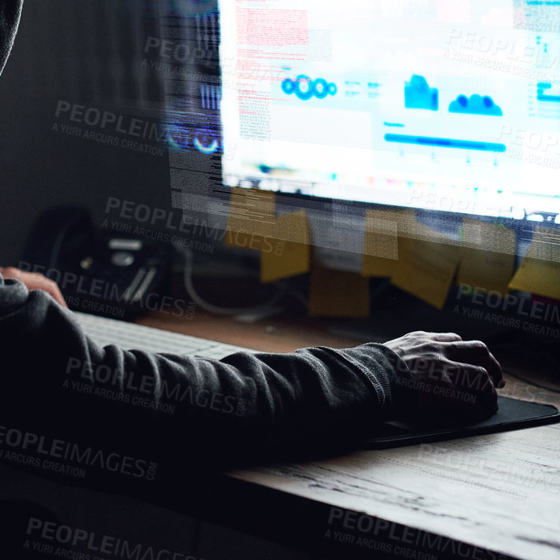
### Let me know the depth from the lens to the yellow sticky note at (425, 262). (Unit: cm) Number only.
119.6

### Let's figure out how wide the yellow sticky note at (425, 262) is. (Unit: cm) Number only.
7.1

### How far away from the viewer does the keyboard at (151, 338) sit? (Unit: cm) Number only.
113.7

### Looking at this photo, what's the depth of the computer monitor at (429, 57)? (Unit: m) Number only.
1.121

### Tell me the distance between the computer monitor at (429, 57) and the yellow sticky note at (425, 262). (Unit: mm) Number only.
224

